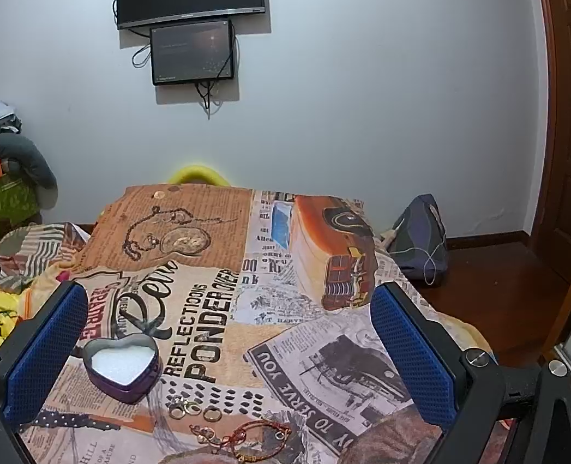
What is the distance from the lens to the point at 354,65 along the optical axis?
1.481 meters

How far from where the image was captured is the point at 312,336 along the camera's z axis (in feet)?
1.556

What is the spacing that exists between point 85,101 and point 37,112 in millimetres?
344

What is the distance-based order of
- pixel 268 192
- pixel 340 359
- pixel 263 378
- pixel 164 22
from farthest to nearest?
pixel 164 22
pixel 268 192
pixel 340 359
pixel 263 378

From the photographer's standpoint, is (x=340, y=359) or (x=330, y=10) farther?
(x=330, y=10)

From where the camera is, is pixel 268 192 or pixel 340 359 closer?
pixel 340 359

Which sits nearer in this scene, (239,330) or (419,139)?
(239,330)

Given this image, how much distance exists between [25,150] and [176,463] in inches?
70.13

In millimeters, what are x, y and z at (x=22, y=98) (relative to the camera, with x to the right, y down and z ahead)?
(-1504, -751, 1394)

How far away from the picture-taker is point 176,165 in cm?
163.8

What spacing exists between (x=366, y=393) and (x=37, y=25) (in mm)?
2169

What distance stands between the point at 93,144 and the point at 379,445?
183.0cm

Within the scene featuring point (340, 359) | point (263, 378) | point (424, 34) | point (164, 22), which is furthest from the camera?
point (424, 34)

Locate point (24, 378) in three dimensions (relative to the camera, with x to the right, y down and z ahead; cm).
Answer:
(-6.4, 4.1, 6.2)

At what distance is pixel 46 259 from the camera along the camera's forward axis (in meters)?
0.954

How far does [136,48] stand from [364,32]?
114.6cm

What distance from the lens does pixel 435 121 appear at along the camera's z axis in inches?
63.28

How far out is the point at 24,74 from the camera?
1342mm

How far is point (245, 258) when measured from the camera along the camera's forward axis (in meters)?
0.789

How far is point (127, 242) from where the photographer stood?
78.0 centimetres

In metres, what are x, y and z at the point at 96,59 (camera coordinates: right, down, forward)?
(-0.955, -0.889, 1.371)

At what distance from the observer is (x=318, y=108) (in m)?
1.562

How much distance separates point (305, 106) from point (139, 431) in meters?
1.521
